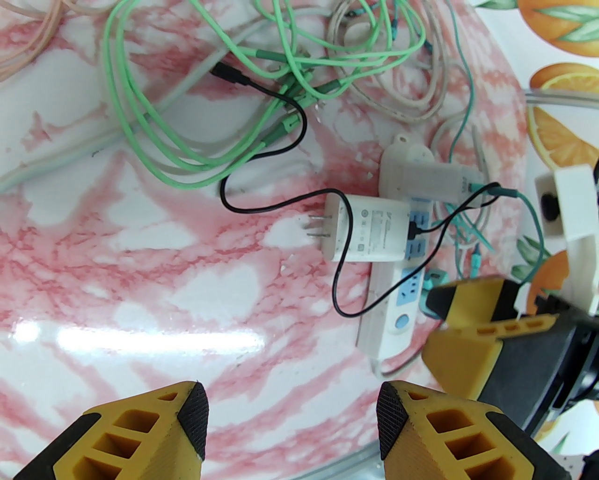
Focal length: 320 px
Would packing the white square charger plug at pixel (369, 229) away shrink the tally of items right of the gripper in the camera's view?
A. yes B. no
A.
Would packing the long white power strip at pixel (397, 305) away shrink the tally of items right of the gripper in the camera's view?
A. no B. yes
B.
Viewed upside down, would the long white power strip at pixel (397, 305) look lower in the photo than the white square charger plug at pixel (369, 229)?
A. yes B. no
B.
